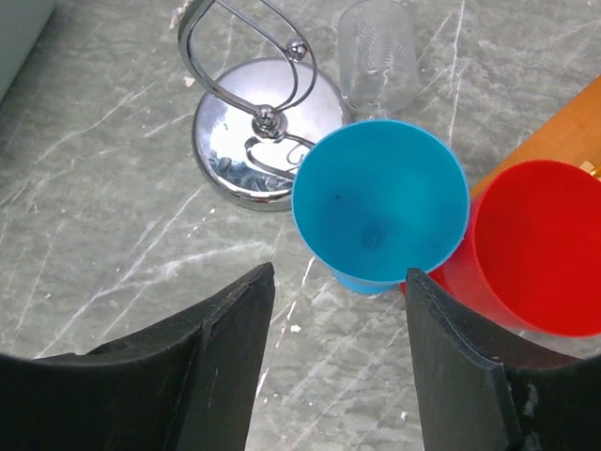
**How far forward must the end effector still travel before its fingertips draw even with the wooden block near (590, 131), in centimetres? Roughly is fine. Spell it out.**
twenty-one centimetres

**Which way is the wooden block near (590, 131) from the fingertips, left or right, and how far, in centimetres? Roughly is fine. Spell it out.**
twenty-two centimetres right

